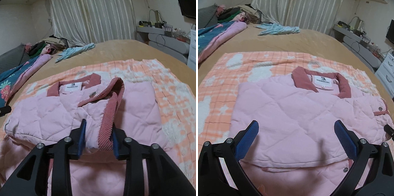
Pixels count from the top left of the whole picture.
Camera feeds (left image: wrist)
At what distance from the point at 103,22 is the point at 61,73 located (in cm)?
225.5

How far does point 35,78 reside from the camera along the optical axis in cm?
70.6

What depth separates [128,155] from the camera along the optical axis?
0.060 metres

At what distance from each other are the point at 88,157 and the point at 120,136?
0.307ft

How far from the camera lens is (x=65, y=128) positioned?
0.132 metres

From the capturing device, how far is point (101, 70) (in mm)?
462

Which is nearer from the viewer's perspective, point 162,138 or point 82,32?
point 162,138

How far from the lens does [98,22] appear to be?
72.46 inches

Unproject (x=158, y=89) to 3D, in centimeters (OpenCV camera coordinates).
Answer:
(21.0, -3.1, 27.4)

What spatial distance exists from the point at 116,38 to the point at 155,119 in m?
2.636

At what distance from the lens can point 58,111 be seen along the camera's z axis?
0.536ft

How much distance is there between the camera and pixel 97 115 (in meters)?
0.117

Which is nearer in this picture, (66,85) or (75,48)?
(66,85)

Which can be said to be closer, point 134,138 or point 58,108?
point 134,138

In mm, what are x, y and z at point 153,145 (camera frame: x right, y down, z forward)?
(49, 42, 63)

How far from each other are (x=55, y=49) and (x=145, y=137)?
89.50 inches

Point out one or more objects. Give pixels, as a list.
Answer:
- jacket [41, 116]

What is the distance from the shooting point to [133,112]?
0.180 meters
